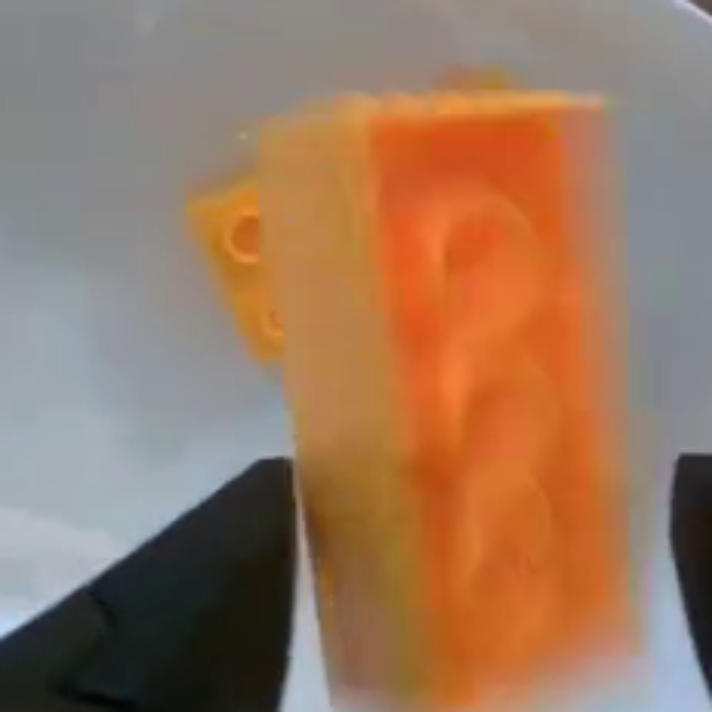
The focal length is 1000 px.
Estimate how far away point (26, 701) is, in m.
0.058
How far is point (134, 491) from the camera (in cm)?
20.1
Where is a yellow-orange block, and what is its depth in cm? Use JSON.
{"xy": [220, 214], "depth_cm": 18.6}
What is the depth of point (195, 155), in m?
0.189
